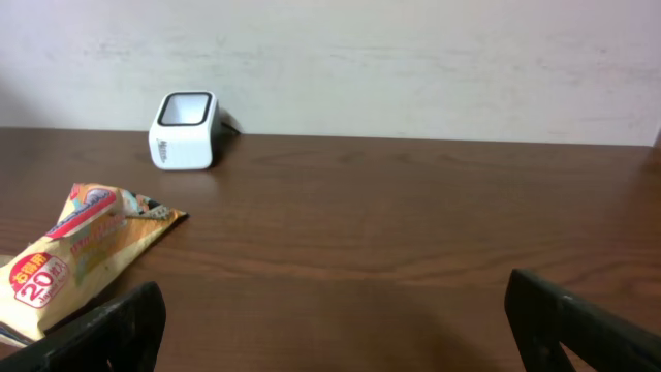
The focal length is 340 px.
In this image, is point <82, 339> over 100 millimeters away from the camera? Format: JSON
Answer: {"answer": false}
How far from the camera would you say point <73, 169> is? In mm, please. Roughly is fine. Format: JSON
Answer: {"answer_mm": 495}
how far is point <116, 26> from point <462, 237> in real life
In mm, please. Roughly is fine. Format: JSON
Answer: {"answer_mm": 604}
what depth is point <479, 290> at
In mm, please. Roughly is fine. Format: JSON
Answer: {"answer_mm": 307}
Determine whether point <105, 173> is located at a distance greater than 720 millimeters from the camera. Format: JSON
Answer: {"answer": false}
